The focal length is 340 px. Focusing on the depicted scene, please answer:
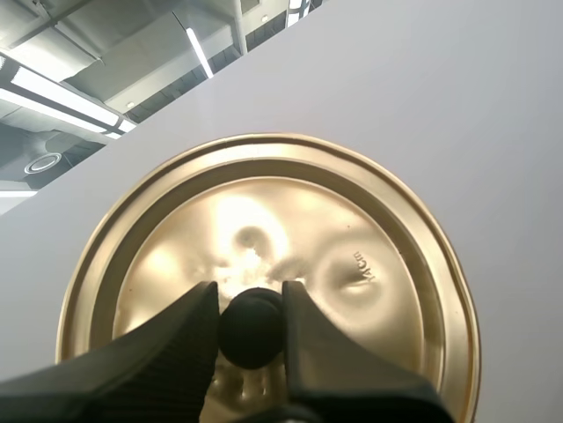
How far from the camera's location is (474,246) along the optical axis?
0.321 metres

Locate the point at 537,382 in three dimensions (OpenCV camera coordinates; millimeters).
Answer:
(215, 149, 291)

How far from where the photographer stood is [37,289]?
1.120 feet

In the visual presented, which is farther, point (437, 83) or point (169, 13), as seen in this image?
point (169, 13)

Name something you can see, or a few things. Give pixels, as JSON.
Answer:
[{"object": "lid", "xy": [369, 265]}]

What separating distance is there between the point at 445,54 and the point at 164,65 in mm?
1616

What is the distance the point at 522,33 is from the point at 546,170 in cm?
15.4

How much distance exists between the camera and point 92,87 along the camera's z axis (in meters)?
1.621

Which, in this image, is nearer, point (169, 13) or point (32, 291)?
point (32, 291)

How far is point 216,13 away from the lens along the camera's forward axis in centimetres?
154.5

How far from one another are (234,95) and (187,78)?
159.1 centimetres

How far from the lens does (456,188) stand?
341 mm

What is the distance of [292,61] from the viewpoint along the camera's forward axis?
0.371 meters

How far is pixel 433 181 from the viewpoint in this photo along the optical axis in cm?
34.3

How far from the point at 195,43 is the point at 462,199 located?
1.630 meters

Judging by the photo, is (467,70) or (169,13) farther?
(169,13)

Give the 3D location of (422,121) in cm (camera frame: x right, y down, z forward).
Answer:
(14.0, -9.1, 35.2)

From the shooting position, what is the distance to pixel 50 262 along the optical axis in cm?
34.3
